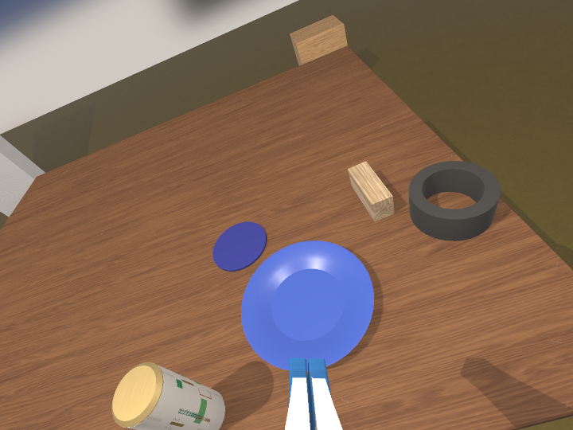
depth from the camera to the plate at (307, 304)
The z-distance from the camera to the plate at (307, 304) is 0.418 metres.
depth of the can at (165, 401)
The z-distance from the camera to the can at (165, 401) is 0.276 metres.
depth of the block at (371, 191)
The z-distance from the camera to the block at (371, 191) is 0.463 metres.
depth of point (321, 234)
The z-distance from the camera to point (321, 234) is 0.494 metres.
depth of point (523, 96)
The z-distance from the camera to point (523, 96) is 1.500 metres.
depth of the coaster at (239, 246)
The z-distance from the camera to the coaster at (239, 246) is 0.529 metres.
